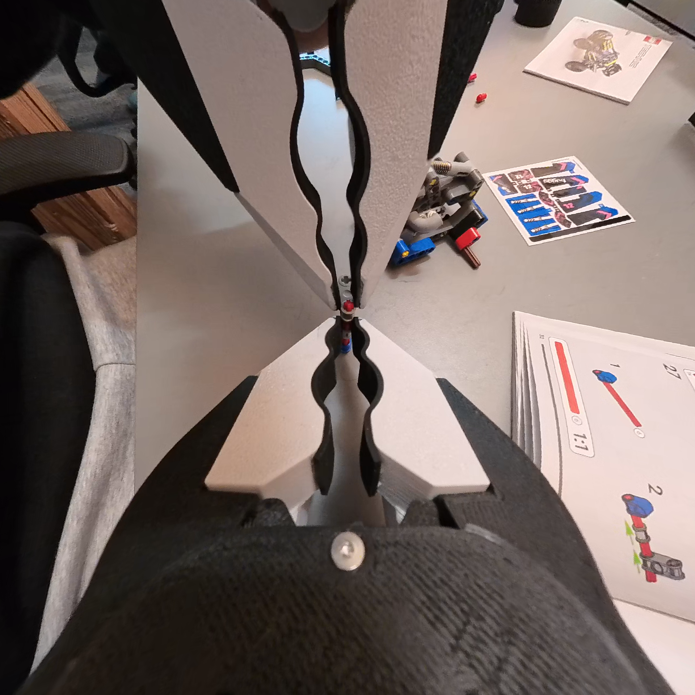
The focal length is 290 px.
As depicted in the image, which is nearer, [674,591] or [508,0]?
[674,591]

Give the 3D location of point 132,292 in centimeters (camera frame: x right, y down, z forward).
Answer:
(-20.1, -5.2, 27.3)

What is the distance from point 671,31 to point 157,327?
2.042 ft

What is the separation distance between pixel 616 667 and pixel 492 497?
0.026m

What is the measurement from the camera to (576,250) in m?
0.205

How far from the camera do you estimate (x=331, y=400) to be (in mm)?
164

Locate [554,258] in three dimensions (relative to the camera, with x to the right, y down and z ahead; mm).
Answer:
(144, -62, 202)

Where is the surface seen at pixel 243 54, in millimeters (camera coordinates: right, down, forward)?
(-25, -70, 69)

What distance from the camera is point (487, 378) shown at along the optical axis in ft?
0.550

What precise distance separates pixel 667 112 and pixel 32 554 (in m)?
0.584

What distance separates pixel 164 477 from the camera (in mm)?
65

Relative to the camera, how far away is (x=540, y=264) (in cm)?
20.1

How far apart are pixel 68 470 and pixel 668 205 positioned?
45.8 cm

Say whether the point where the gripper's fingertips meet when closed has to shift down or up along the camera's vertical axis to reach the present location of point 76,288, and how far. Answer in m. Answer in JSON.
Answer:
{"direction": "up", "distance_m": 0.036}

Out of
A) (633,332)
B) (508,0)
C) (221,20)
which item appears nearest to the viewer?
(221,20)

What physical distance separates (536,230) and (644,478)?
0.168 m

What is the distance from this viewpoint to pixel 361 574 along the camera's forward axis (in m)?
0.047

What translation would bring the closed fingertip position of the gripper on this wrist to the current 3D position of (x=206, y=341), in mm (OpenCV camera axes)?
(-87, 11, 28)

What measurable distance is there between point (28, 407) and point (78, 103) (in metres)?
2.319

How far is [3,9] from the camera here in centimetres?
15.2

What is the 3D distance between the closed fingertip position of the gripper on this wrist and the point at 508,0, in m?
0.524

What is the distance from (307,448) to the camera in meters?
0.071

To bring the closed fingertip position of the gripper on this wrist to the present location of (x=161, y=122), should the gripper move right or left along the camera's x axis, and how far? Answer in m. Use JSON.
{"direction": "left", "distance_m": 0.177}

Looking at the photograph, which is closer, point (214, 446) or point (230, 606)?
point (230, 606)

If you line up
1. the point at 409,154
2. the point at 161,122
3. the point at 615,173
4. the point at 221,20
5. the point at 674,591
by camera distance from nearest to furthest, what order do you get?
the point at 221,20 < the point at 409,154 < the point at 674,591 < the point at 615,173 < the point at 161,122

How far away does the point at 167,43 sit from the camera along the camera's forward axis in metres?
0.067

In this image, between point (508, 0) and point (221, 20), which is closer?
point (221, 20)
